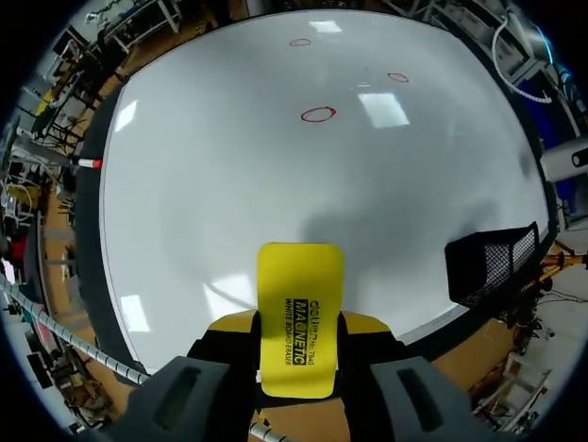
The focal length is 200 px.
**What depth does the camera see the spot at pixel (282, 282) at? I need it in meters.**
0.105 m

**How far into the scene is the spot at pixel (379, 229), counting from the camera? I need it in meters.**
0.180 m

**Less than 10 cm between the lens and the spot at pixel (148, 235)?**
No

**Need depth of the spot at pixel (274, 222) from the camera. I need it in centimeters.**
18.8 cm

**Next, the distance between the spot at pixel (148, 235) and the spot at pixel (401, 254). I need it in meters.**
0.286 m

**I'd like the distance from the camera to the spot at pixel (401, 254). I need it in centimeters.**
17.6 cm

